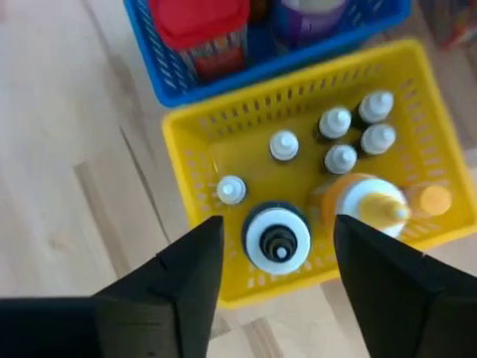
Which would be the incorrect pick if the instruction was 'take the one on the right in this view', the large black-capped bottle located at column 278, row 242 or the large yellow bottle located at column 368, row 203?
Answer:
the large black-capped bottle
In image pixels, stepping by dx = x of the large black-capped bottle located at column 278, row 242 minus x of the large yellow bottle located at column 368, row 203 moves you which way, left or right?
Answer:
left
